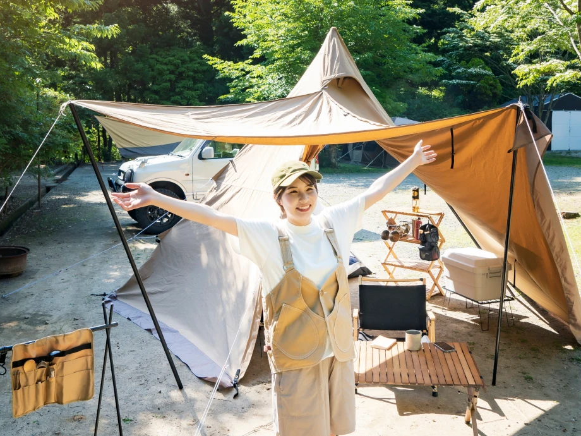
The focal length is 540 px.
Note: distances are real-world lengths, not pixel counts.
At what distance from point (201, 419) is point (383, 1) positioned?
19.4 metres

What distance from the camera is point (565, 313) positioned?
5.16 meters

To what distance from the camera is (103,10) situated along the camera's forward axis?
2732 centimetres

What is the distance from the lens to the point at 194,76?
86.9 ft

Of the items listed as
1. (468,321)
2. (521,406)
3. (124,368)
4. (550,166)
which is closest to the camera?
(521,406)

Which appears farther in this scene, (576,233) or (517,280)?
(576,233)

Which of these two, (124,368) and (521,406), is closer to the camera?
(521,406)

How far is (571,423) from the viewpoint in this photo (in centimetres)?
374

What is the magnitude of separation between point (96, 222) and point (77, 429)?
26.9 ft

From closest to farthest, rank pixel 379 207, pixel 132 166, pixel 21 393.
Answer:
pixel 21 393 < pixel 132 166 < pixel 379 207

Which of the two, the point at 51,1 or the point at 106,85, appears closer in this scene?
the point at 51,1

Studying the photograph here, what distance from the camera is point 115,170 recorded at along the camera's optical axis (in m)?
22.6

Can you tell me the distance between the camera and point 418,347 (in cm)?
427

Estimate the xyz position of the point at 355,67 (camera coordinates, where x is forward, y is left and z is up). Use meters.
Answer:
(5.45, -0.66, 1.53)

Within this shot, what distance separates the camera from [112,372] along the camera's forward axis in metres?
3.22

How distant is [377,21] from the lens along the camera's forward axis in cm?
1975

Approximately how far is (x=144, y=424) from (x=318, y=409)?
2.03 meters

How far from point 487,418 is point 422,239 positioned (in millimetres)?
2508

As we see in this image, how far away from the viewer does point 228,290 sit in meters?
5.17

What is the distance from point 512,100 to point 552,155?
3621 mm

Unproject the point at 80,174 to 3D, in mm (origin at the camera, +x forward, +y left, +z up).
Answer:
(21322, 8345, 1719)

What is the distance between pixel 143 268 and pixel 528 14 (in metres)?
9.10

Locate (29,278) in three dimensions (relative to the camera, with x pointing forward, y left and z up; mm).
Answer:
(7414, 3600, -833)
